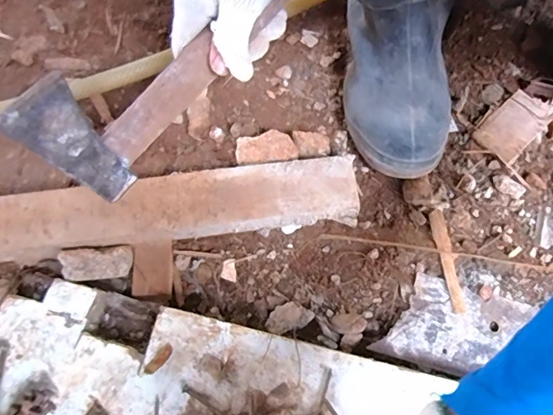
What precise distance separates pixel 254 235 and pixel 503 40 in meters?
0.37

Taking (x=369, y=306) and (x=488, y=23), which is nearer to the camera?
(x=369, y=306)

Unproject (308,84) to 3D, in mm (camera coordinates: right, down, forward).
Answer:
(35, -137, 465)

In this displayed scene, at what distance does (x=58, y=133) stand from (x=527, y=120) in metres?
0.45

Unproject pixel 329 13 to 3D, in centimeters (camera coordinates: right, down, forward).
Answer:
(6.2, -22.9, 49.2)

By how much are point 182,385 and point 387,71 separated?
33.6 centimetres

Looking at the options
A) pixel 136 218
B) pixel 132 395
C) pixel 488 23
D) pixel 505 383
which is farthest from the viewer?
pixel 488 23

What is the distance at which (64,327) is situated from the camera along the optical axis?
13.62 inches

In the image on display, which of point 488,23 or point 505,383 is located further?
point 488,23

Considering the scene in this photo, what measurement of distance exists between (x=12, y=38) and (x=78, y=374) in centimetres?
39.9

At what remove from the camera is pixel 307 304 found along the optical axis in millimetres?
393

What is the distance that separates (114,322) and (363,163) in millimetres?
285

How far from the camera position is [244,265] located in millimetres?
406

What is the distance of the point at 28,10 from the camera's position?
0.50m

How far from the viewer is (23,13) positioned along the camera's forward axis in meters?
0.50

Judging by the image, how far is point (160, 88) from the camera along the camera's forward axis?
1.116ft

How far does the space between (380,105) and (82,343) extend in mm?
339

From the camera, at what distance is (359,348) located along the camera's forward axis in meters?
0.37

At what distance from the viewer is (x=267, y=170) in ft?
1.31

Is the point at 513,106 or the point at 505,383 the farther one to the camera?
the point at 513,106

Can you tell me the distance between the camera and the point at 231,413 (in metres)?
0.32

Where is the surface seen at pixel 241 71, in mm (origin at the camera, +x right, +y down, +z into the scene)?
(-29, -115, 353)

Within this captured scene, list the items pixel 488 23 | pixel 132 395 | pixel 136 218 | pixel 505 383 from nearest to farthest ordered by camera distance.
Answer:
pixel 505 383
pixel 132 395
pixel 136 218
pixel 488 23
